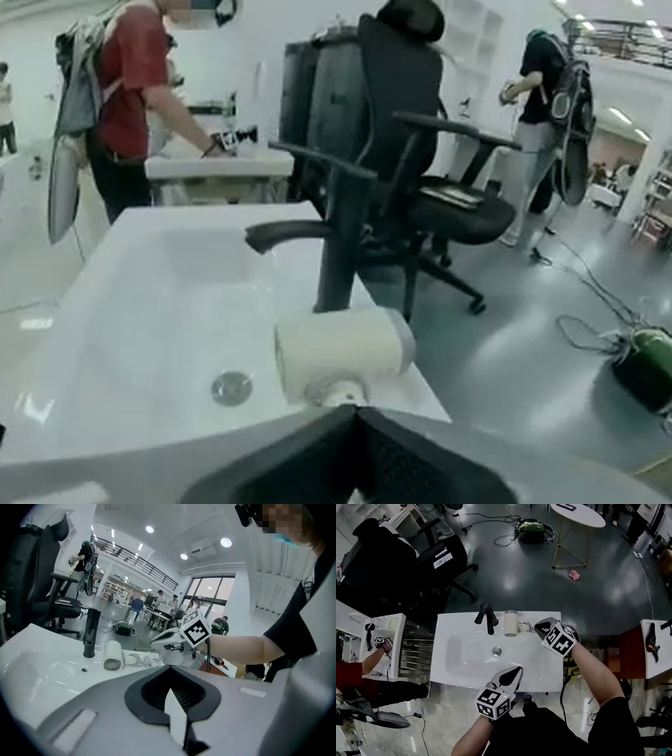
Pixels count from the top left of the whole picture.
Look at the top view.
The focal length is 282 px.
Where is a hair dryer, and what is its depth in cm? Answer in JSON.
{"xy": [343, 349], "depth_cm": 22.4}
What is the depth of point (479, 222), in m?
0.813
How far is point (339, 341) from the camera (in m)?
0.227
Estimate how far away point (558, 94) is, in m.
1.200
